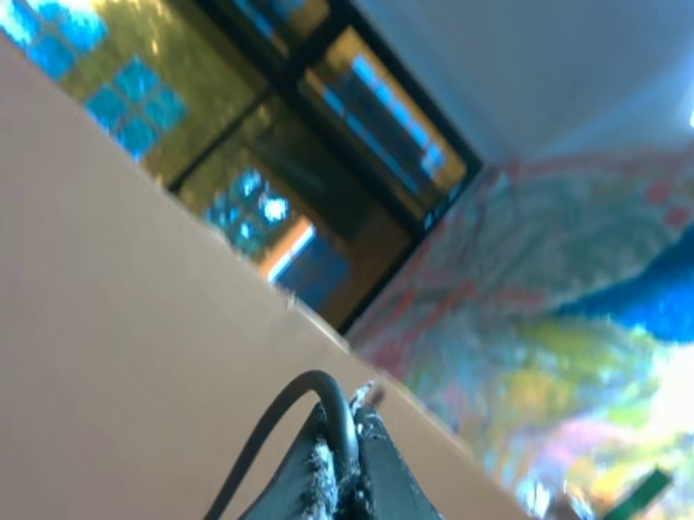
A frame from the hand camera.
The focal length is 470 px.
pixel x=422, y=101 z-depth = 99.9 in
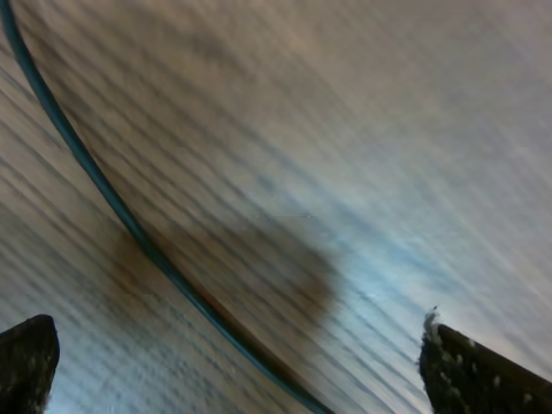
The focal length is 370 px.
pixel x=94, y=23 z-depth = 4.6 in
